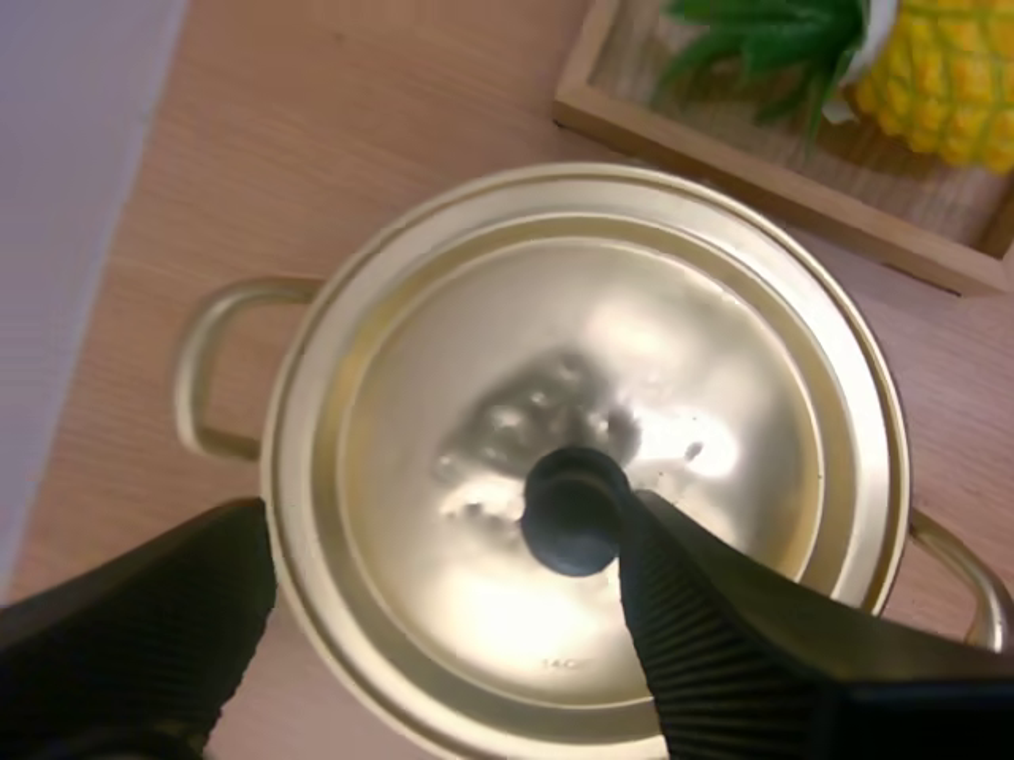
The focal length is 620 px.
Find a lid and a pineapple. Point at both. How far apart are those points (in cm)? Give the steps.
Lid: pixel (697, 363), depth ≈ 16.0 cm
Pineapple: pixel (948, 78), depth ≈ 15.9 cm
Gap across the image ≈ 9.8 cm
Depth gap = 16.0 - 15.9 = 0.1 cm
Distance = √(gap across the image² + depth gap²) = √(9.8² + 0.1²) = 9.8 cm
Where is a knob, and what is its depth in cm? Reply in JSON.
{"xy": [569, 512], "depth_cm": 13.6}
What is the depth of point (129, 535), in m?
0.257
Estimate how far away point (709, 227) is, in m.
0.154
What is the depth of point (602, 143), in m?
0.220
